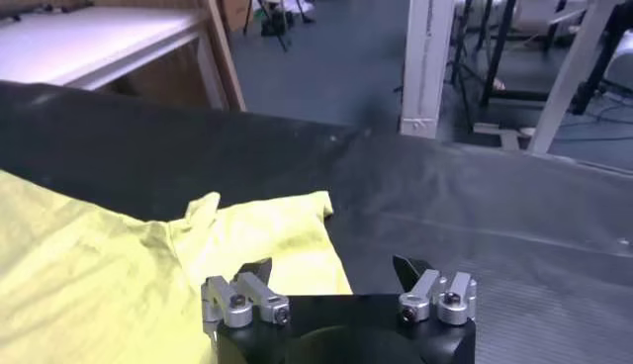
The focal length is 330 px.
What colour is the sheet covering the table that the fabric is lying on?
The sheet covering the table is black.
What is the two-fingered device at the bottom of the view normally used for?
Grasping and holding objects
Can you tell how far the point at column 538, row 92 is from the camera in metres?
approx. 1.958 metres
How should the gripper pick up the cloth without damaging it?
Pinch a loose edge gently and lift it slowly so the fabric doesn't snag or stretch.
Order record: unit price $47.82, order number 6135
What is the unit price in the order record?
$47.82
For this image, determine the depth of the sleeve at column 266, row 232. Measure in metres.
approx. 0.299 metres
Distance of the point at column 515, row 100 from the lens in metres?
approx. 1.992 metres
